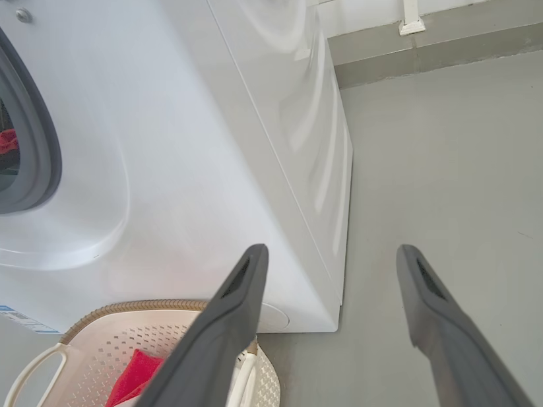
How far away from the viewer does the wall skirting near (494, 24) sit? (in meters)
0.75
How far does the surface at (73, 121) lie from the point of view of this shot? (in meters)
0.27
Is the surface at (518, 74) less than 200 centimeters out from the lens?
Yes.
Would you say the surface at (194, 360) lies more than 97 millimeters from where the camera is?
No.
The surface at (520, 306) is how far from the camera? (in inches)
15
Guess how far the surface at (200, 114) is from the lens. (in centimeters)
21
